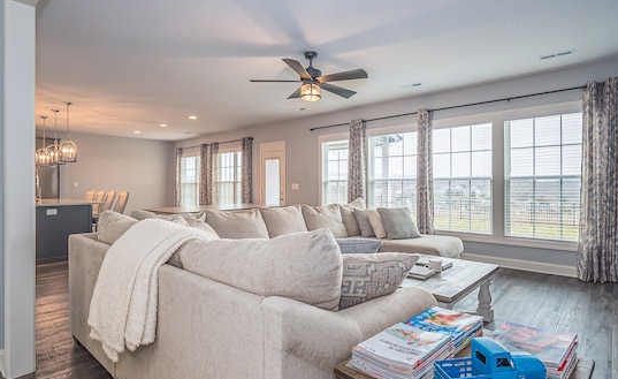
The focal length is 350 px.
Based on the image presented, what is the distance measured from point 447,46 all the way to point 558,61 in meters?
1.57

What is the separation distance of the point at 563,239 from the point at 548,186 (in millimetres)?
719

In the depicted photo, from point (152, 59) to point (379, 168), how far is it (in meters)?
3.97

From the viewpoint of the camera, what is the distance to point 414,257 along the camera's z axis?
1.48 m

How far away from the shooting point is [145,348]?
5.65 feet

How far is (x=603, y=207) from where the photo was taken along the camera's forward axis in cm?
406

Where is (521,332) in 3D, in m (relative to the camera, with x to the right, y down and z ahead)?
(0.70, 0.47, 1.11)

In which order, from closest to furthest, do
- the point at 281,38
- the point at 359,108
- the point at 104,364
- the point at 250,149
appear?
the point at 104,364
the point at 281,38
the point at 359,108
the point at 250,149

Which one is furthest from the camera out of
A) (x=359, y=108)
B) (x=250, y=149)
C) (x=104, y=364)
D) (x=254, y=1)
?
(x=250, y=149)

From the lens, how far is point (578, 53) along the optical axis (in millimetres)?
3943

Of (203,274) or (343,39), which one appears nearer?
(203,274)

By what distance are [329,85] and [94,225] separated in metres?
5.77

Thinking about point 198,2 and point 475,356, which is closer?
point 475,356

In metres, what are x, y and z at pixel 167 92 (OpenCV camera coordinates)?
(-2.24, -1.53, 5.81)

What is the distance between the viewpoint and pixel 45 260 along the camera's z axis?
18.6 ft

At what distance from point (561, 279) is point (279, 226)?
11.7 feet

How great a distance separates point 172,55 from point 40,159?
4523mm

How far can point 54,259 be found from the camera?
5.78m

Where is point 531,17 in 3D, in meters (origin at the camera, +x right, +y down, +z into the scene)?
(2.03, -1.57, 3.16)

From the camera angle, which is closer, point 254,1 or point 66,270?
point 254,1

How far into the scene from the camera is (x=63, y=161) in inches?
267

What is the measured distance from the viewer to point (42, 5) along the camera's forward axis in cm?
315

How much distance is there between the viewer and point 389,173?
6309 millimetres
